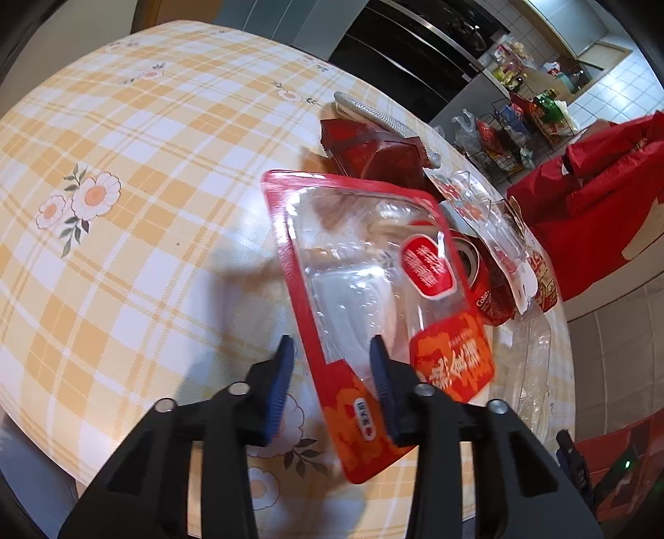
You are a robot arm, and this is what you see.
From where the picture was taken, the point at 494,406 is about 63 mm away.
The distance from the camera to the point at 240,184 is 158 mm.
From where the picture was taken, the point at 209,347 is about 112 mm away.
The actual distance between the point at 345,303 and the point at 432,392 is close to 51 mm.
The depth of the point at 432,392 is 73 mm.
The estimated distance from the point at 494,406 to the point at 240,184 is 182 mm.
Given the point at 252,404 and the point at 313,263, the farther one from the lens is the point at 313,263.
